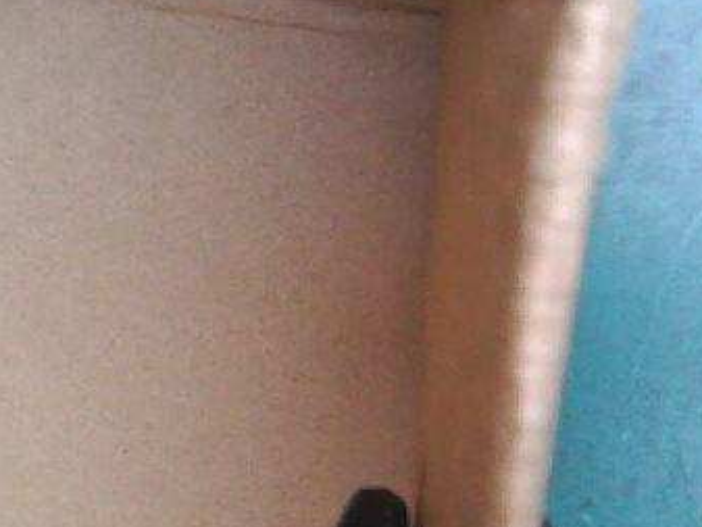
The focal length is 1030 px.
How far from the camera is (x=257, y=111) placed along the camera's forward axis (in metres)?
0.164

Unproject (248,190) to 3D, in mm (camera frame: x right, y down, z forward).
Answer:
(-16, -12, 167)

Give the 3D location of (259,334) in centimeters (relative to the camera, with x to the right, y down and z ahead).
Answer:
(-1.5, 1.2, 17.3)

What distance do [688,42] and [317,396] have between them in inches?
3.26

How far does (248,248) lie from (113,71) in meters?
0.034

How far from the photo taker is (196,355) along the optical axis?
0.175 metres

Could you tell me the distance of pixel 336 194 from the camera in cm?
16.6

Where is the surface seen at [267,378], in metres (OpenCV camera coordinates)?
(-0.014, 0.019, 0.174)

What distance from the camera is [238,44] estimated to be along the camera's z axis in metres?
0.162

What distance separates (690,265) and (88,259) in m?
0.099

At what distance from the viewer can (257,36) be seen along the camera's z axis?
16.2 cm

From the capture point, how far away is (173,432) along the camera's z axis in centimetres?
17.9

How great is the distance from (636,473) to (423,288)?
1.93 inches

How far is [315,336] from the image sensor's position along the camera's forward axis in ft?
0.563

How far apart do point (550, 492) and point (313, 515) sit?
0.041m

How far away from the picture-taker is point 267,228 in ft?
0.553

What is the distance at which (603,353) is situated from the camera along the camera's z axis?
0.554 ft
